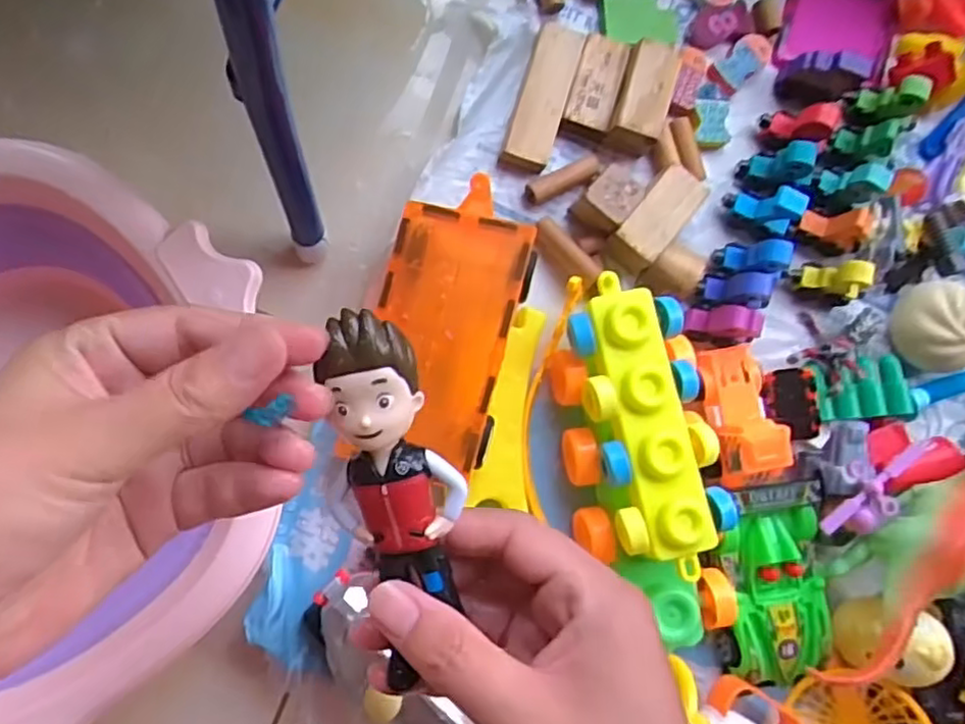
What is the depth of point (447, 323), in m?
0.382
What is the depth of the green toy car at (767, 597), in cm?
41.6
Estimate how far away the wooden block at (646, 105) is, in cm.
43.4
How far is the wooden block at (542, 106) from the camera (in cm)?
43.6
